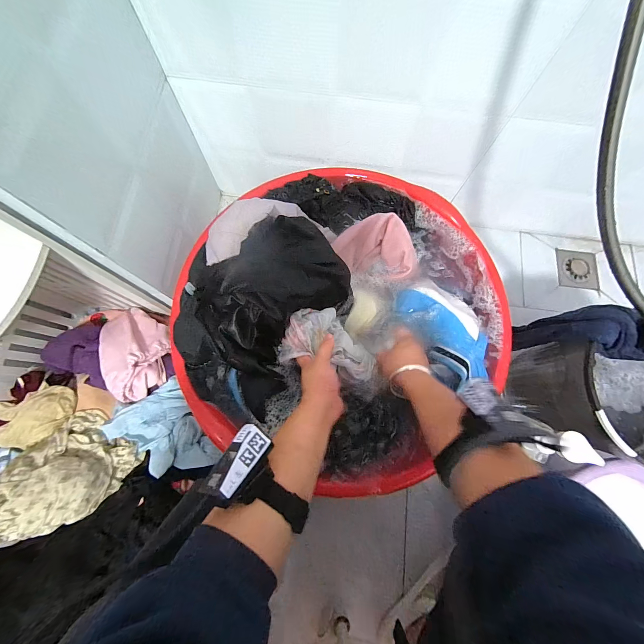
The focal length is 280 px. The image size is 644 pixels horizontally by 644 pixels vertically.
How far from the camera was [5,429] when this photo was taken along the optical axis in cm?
49.6

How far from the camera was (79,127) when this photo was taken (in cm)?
33.9

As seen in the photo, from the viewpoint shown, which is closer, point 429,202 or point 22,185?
point 22,185

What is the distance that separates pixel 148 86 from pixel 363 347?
1.753 ft

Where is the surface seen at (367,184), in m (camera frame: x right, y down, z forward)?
(0.089, -0.268, 0.553)

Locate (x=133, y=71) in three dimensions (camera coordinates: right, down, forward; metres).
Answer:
(-0.272, -0.361, 0.410)

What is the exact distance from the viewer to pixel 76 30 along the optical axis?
32.2 cm

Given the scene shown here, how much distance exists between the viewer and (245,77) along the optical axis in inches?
18.67

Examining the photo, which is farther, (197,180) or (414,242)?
(197,180)

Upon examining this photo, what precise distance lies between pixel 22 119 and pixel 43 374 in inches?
18.52

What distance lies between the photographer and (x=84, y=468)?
47.8cm

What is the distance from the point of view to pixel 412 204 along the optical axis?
53.9cm

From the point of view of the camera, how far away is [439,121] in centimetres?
51.1

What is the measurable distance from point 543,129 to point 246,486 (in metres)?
0.704

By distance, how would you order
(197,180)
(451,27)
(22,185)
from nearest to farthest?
(22,185) → (451,27) → (197,180)

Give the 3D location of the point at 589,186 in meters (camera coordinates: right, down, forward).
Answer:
(0.610, -0.308, 0.647)

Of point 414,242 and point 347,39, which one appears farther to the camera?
point 414,242

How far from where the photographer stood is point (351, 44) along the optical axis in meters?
0.413

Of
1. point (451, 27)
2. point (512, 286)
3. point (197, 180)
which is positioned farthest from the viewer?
point (512, 286)

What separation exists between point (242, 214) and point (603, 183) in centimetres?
46.8

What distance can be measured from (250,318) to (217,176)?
0.485 meters

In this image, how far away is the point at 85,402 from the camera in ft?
1.809

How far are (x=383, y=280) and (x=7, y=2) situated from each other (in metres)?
0.517
